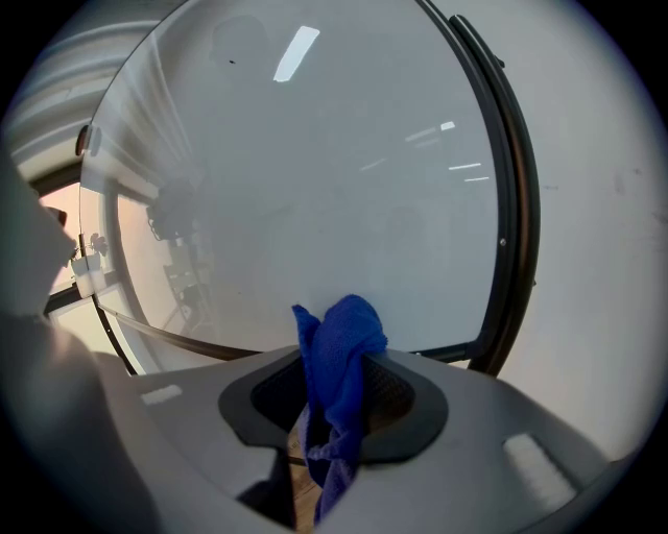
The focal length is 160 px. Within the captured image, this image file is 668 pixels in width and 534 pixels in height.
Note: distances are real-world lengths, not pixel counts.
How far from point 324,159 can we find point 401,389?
0.401 ft

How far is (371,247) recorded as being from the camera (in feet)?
0.300

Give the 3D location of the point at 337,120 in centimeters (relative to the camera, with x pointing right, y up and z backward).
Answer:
(0.1, 8.5, -7.3)

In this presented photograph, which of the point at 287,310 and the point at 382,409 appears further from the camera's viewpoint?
the point at 287,310

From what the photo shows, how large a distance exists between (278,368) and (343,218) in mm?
86

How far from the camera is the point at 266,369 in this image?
6.2 cm

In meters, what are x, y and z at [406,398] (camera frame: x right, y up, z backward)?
(0.029, -0.054, -0.049)

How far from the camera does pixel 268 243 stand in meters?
0.097

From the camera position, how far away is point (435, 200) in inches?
3.17

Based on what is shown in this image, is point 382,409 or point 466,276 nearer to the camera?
point 382,409

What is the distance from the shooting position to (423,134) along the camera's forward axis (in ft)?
0.231

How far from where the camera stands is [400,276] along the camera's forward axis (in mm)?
94

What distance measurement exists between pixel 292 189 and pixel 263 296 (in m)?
0.076

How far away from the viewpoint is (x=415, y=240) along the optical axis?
8.8cm

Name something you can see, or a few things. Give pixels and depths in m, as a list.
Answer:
- bunched blue cloth (340, 340): 0.080 m
- whiteboard (312, 177): 0.084 m

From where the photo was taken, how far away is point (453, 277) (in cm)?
9.1

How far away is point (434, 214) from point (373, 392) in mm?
107
